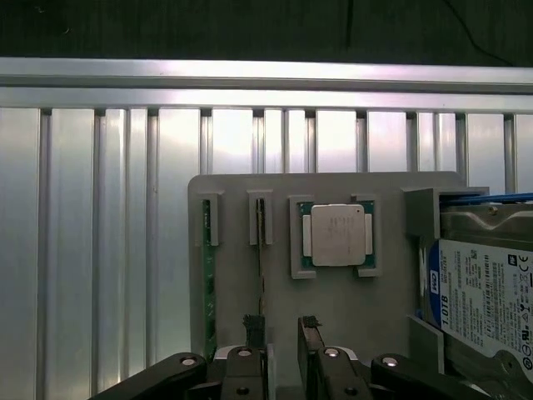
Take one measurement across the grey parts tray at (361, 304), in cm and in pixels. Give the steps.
True span: about 16.8 cm
Opposite edges: (191, 283), (417, 280)
Apparent span = sqrt((417 - 191)^2 + (283 - 280)^2) = 226 px
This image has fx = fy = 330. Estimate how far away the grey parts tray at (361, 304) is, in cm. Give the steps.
Distance = focal length * true span / apparent span = 330 * 16.8 / 226 = 24.5 cm
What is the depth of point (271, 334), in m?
0.24
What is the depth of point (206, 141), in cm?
25.0
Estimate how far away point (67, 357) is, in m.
0.24
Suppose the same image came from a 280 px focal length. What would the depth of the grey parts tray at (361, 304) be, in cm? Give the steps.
Distance = focal length * true span / apparent span = 280 * 16.8 / 226 = 20.8 cm
